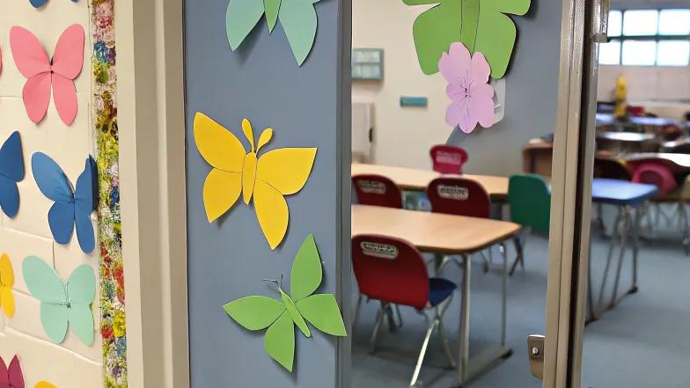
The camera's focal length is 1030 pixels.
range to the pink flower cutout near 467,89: 6.1 feet
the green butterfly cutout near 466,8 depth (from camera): 6.1 feet
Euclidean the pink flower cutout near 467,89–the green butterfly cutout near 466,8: 0.5 feet
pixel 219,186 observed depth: 7.4 feet
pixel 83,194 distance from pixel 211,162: 1.0 feet
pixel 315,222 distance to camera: 6.9 feet
